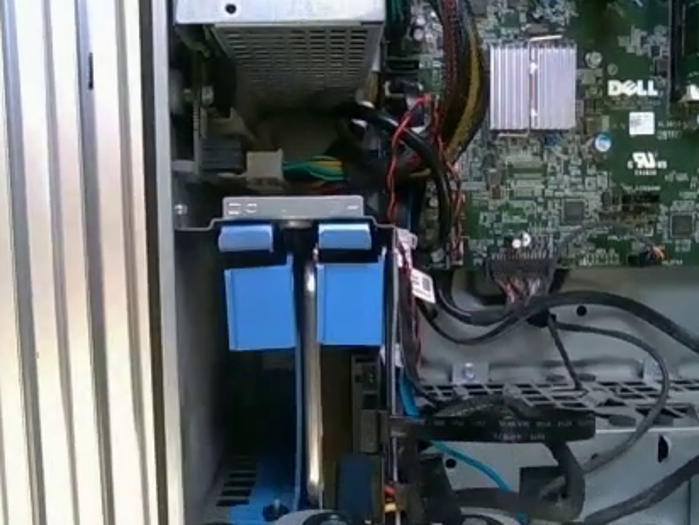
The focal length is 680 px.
Operator: Please report the distance between the lens and the spot at pixel x=212, y=209. No need to be exact.
Robot: ~0.23 metres
Operator: Work out how far the spot at pixel x=301, y=109 is from the camera's viewpoint. No need to be exact.
Robot: ~0.33 metres
Operator: Find the depth of the spot at pixel x=642, y=440. No need to be exact.
Robot: ~0.28 metres
Operator: What distance is the spot at pixel x=316, y=459 from the camera at? No need to be exact.
Robot: ~0.22 metres
Operator: Please compare the spot at pixel x=660, y=445 and the spot at pixel x=170, y=36 and say which is nearer to the camera.
Robot: the spot at pixel x=170, y=36
Operator: Determine the distance from the spot at pixel x=301, y=109 to the spot at pixel x=212, y=209. No need to be exact.
Robot: ~0.12 metres
Operator: Less than 0.2 metres from the camera: is that where the spot at pixel x=574, y=12 is? (Y/N)
Robot: N
